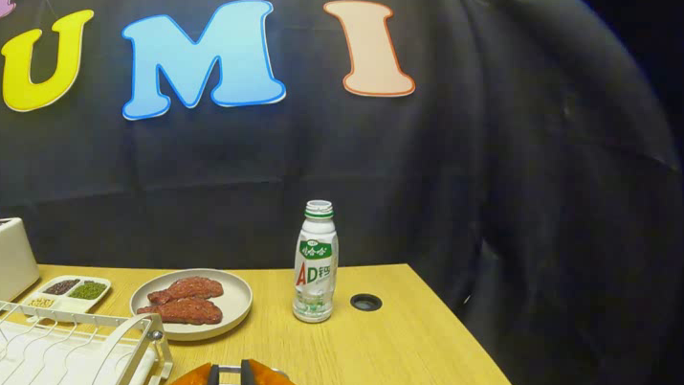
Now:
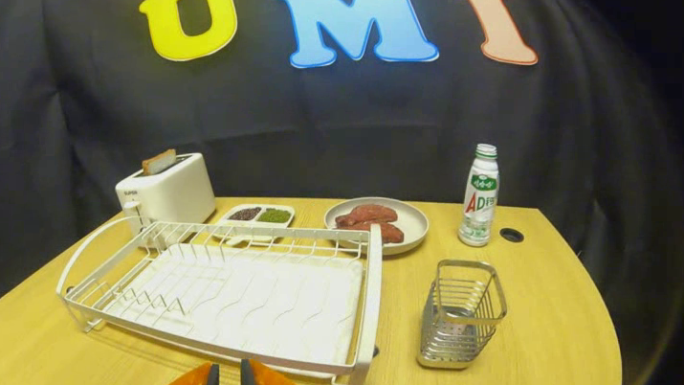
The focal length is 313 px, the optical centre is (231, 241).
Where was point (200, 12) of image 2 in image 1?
[49, 56]
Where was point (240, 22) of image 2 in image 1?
[83, 67]
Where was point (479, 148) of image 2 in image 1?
[310, 207]
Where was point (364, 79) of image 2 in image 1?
[199, 130]
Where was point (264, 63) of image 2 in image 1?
[102, 113]
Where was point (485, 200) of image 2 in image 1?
[317, 271]
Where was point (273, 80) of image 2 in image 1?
[106, 134]
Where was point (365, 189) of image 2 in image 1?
[199, 256]
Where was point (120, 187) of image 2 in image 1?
out of view
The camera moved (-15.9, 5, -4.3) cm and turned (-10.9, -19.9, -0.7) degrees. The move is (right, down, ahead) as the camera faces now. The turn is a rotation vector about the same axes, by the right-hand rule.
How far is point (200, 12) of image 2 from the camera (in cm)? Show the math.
In image 1: (49, 56)
Lens distortion: too large to triangulate
Depth ≈ 57.6 cm
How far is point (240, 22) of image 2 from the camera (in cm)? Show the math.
In image 1: (83, 67)
Lens distortion: too large to triangulate
Depth ≈ 56.4 cm
